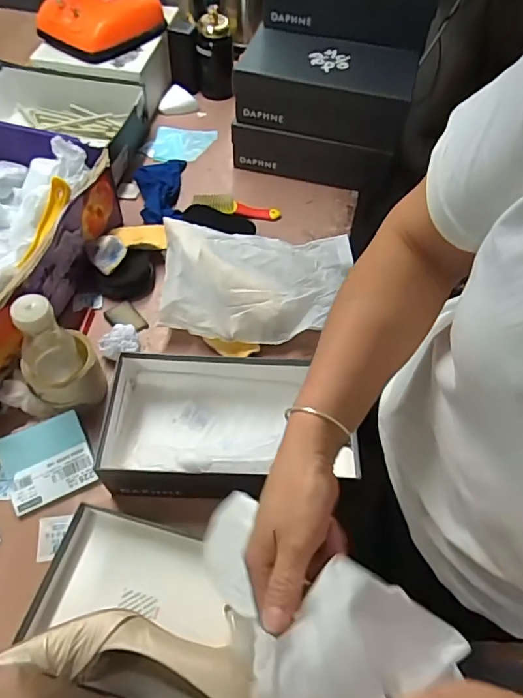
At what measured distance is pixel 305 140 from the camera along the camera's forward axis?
0.880 metres

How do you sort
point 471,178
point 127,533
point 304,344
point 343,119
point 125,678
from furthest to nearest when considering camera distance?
point 343,119 → point 304,344 → point 127,533 → point 125,678 → point 471,178

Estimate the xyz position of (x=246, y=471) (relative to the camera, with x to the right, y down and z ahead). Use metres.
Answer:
(-0.016, 0.134, 0.536)

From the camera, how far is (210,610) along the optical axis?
54.4 cm

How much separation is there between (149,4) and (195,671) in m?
1.149

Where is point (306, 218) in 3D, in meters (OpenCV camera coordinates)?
(0.082, -0.238, 0.895)

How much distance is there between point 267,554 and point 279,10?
910 mm

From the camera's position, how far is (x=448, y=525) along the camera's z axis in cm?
41.0

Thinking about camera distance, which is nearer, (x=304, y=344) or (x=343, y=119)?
(x=304, y=344)

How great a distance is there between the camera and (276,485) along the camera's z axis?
0.340m

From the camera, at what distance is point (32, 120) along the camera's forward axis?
3.302 ft

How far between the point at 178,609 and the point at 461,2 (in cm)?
123.3

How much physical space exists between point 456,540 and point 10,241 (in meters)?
0.673

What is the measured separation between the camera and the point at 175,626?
0.528 metres

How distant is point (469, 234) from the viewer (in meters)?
0.321

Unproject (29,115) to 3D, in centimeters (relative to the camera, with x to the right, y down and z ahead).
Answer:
(-47.4, -47.6, 100.4)

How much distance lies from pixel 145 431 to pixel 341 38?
75.4cm

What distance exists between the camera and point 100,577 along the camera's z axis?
21.43 inches

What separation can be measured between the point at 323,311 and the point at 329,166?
1.156ft

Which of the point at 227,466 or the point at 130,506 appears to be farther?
the point at 130,506

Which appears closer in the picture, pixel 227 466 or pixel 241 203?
pixel 227 466

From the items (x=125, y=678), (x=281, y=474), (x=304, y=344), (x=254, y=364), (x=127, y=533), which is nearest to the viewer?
(x=281, y=474)

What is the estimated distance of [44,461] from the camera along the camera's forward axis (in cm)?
61.0
